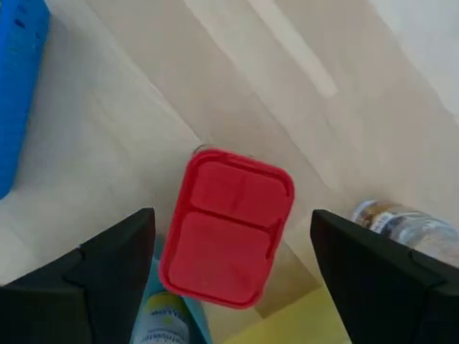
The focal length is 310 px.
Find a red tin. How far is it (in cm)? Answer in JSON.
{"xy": [226, 229], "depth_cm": 13.2}
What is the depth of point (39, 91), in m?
0.20
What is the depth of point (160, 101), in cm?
20.5
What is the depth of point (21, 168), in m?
0.21
